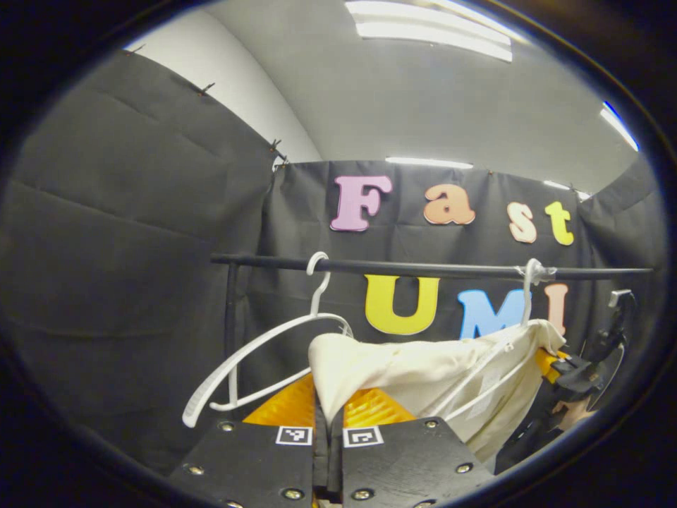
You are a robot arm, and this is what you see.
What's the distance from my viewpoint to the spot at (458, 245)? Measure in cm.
90.0 cm.
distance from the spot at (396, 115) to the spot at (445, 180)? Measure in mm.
1728 mm.
